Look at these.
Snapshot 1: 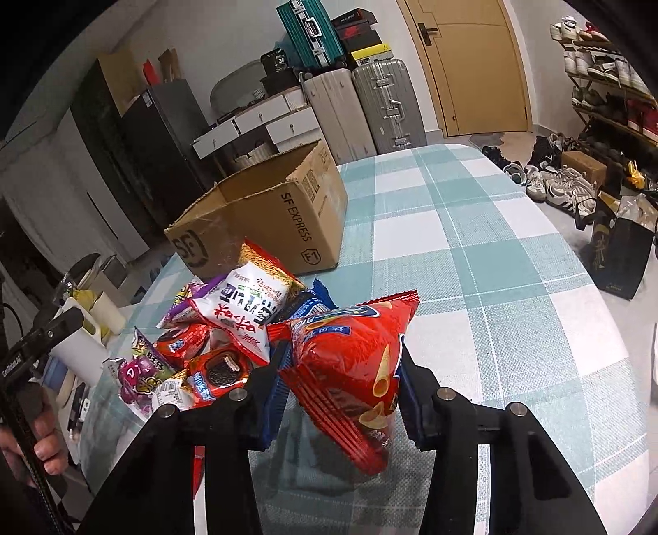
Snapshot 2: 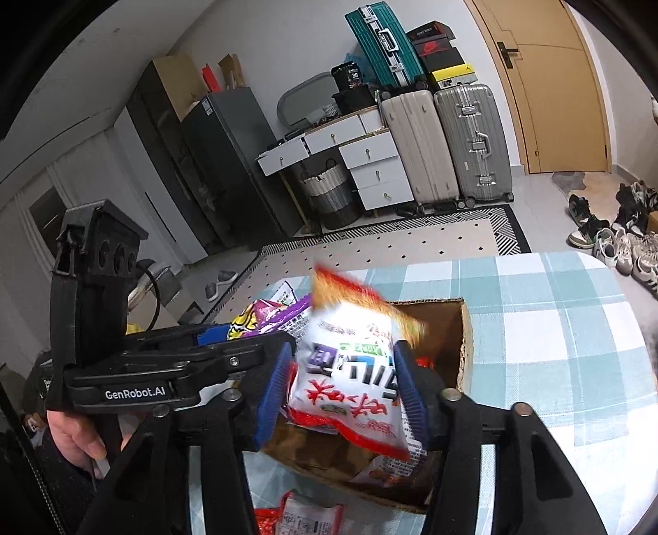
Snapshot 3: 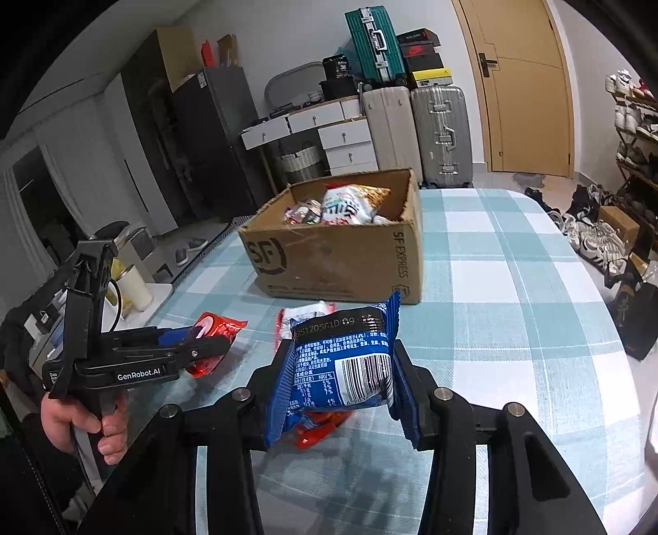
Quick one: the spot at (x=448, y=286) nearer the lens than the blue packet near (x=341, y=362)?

nope

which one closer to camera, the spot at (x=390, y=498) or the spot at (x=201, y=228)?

The spot at (x=390, y=498), by the look of it.

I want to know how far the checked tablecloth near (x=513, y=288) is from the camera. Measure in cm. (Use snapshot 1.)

17.1 cm, roughly.

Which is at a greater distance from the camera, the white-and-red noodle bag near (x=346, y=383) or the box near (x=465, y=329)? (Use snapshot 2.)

The box is the more distant one.

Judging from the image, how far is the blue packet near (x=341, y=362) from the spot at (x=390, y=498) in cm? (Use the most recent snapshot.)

~12.5 cm

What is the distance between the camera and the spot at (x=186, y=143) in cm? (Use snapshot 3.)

That's 173.9 cm.

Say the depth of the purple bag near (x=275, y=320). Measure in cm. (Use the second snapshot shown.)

That's 17.3 cm.

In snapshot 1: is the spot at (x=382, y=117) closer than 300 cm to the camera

yep

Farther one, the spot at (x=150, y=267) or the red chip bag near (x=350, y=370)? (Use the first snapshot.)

The spot at (x=150, y=267) is the more distant one.

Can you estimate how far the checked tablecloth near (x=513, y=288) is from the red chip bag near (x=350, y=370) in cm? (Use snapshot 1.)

It comes to 16.5 cm.

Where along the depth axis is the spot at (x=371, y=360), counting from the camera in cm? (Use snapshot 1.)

It's 8.8 cm away.

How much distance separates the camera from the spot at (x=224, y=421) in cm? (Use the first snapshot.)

About 6.1 cm from the camera.

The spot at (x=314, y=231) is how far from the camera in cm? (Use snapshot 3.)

About 23.9 cm.

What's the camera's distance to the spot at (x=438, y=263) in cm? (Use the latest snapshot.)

About 30.7 cm.

